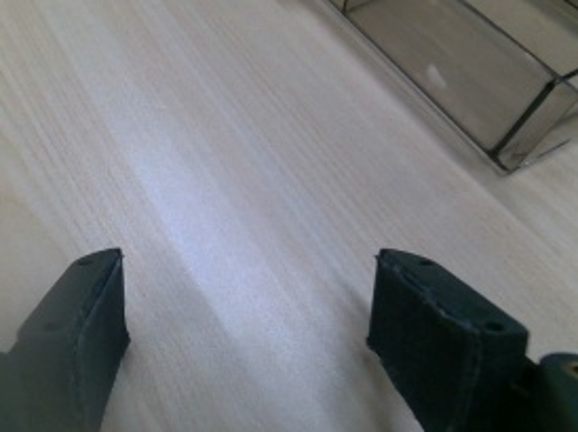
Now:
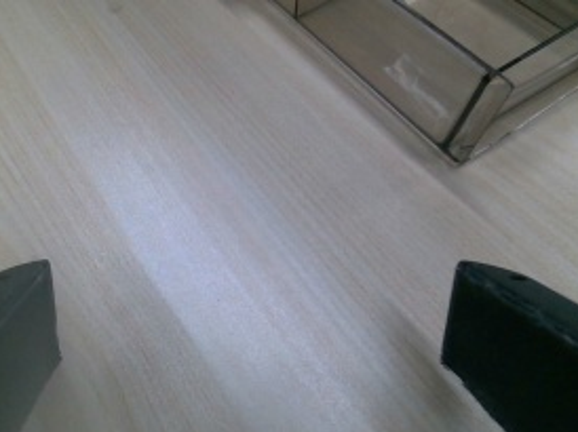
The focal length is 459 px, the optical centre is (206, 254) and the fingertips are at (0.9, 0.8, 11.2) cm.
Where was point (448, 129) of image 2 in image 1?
[499, 136]
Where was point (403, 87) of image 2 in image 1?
[453, 91]
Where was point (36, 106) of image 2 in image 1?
[76, 85]
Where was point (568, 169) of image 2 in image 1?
out of view
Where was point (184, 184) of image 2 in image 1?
[224, 174]
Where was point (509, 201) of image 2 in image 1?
[558, 214]
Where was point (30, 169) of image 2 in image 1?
[68, 150]
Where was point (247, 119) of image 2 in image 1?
[290, 112]
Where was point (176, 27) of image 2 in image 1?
[221, 13]
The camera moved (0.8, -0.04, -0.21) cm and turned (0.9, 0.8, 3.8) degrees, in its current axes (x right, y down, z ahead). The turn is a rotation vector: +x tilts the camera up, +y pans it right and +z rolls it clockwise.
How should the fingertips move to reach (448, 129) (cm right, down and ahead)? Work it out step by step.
In image 1: (499, 136)
Lens distortion: small
Without the rotation = (499, 136) rotated by (-0.9, -0.8, -3.8) degrees = (481, 126)
Disparity in x = 481 - 448 = 33 px
Pixels from centre = 481 - 206 = 275 px
Depth = (focal length * move right - pixels from centre * move ahead) / disparity = (459 * 0.8 - 275 * (-0.21)) / 33 = (367.2 - (-57.75)) / 33 = 424.95 / 33 = 12.9 cm
Right of the camera = (x - centre x) * depth / focal length = (448 - 206) * 12.9 / 459 = 6.8 cm
Down from the camera = (y - centre y) * depth / focal length = (129 - 254) * 12.9 / 459 = -3.5 cm
Offset = (right, down, depth) - fingertips = (6.8, -3.5, 12.9) - (0.9, 0.8, 11.2) = (5.9, -4.3, 1.7) cm
Between the fingers? no
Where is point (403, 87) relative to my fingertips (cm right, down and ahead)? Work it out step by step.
In image 1: (453, 91)
Lens distortion: small
Without the rotation = (453, 91) rotated by (-0.9, -0.8, -3.8) degrees = (433, 85)
Disparity in x = 433 - 403 = 30 px
Pixels from centre = 433 - 206 = 227 px
Depth = (focal length * move right - pixels from centre * move ahead) / disparity = (459 * 0.8 - 227 * (-0.21)) / 30 = (367.2 - (-47.67)) / 30 = 414.87 / 30 = 13.8 cm
Right of the camera = (x - centre x) * depth / focal length = (403 - 206) * 13.8 / 459 = 5.9 cm
Down from the camera = (y - centre y) * depth / focal length = (87 - 254) * 13.8 / 459 = -5.0 cm
Offset = (right, down, depth) - fingertips = (5.9, -5.0, 13.8) - (0.9, 0.8, 11.2) = (5.0, -5.8, 2.6) cm
Between the fingers? no
